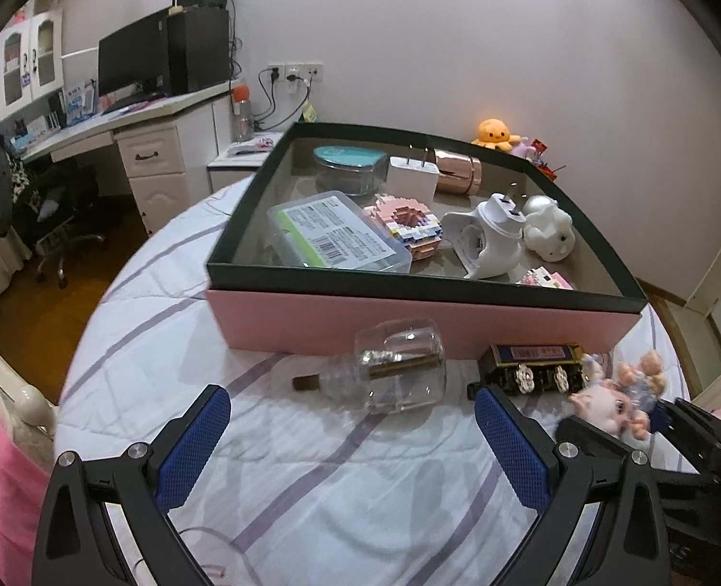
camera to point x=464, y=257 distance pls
Approximately 21.4 centimetres
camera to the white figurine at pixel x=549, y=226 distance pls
Approximately 21.5 centimetres
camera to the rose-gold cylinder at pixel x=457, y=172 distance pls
Approximately 27.1 centimetres
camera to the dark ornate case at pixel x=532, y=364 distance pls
Approximately 14.5 centimetres
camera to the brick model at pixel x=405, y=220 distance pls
Approximately 20.8 centimetres
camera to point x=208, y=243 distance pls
Approximately 20.6 centimetres
